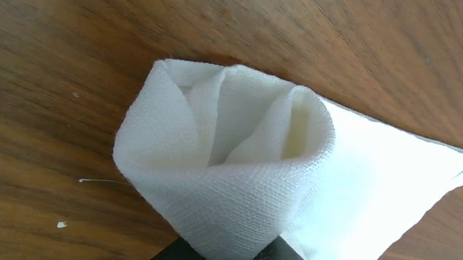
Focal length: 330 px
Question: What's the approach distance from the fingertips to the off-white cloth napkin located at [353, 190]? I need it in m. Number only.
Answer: 0.020

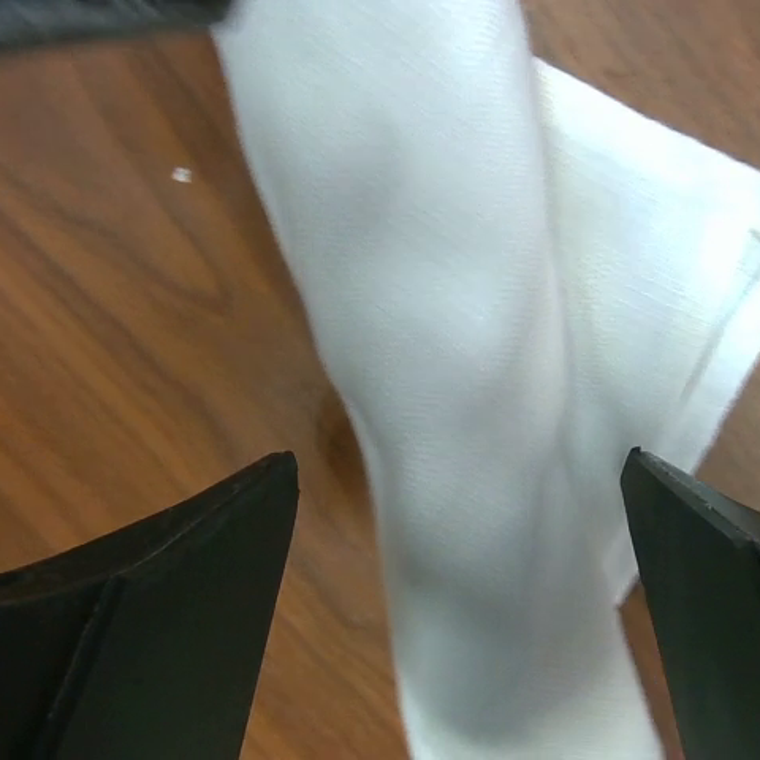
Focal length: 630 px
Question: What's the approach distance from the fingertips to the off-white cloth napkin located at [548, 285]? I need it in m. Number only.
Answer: 0.015

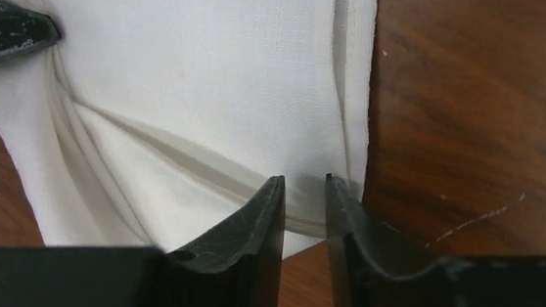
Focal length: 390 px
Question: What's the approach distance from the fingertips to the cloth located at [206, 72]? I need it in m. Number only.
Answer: 0.045

